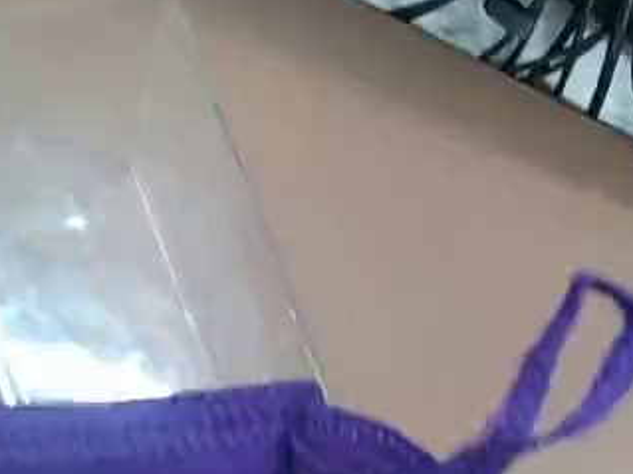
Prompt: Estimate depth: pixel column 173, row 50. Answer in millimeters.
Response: 380 millimeters

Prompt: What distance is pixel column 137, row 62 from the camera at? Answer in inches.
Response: 14.7 inches

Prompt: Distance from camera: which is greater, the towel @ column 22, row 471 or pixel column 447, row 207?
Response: Pixel column 447, row 207

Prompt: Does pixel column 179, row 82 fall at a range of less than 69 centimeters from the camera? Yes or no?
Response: Yes

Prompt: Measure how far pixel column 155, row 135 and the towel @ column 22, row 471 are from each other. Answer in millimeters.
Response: 213 millimeters

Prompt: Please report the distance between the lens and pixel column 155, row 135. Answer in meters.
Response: 0.366 meters

